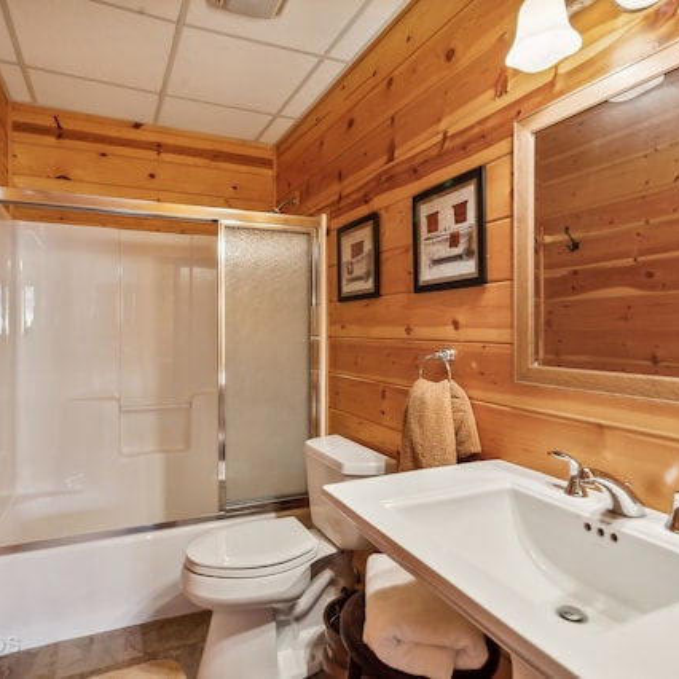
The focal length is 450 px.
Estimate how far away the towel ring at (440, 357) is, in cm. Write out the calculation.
Edge pixels: (420, 361), (454, 361)
Actual span: about 10.8 cm
Apparent span = 454 - 420 = 34 px
Distance from the camera = focal length * actual span / apparent span = 450 * 10.8 / 34 = 142.9 cm
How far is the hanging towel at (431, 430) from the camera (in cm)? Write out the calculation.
Edge pixels: (423, 378), (428, 468)
Actual span: about 25.9 cm
Apparent span = sqrt((428 - 423)^2 + (468 - 378)^2) = 90 px
Distance from the camera = focal length * actual span / apparent span = 450 * 25.9 / 90 = 129.5 cm
